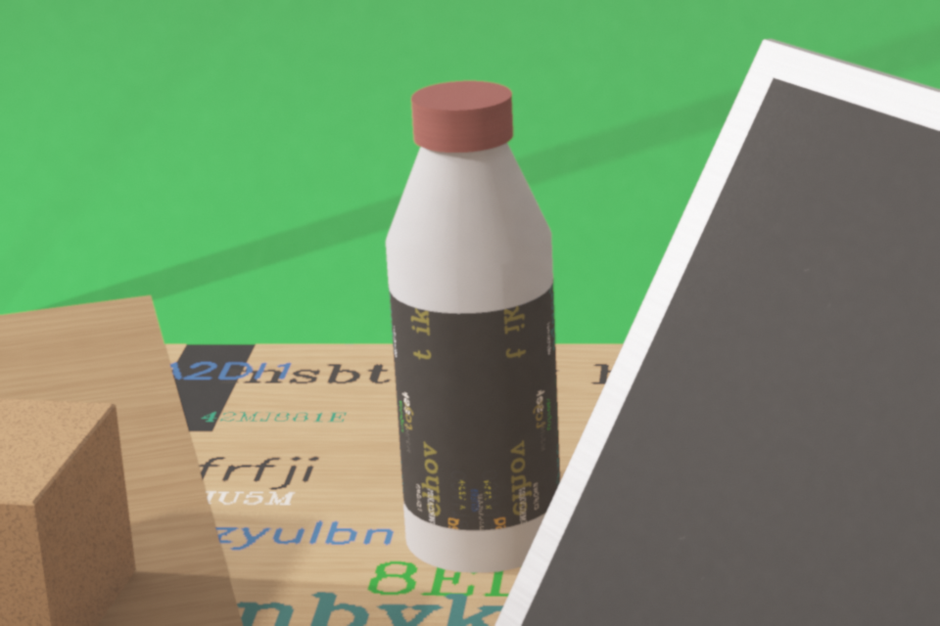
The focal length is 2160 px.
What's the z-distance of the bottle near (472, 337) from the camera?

0.645 m

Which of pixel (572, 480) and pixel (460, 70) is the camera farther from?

pixel (460, 70)

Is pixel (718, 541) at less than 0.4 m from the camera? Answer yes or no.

no

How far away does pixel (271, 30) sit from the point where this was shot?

3.653 m

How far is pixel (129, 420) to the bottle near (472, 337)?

0.196 m

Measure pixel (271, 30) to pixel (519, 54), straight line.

0.468 m

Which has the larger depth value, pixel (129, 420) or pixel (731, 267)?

pixel (129, 420)

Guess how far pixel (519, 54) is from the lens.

3.447 m

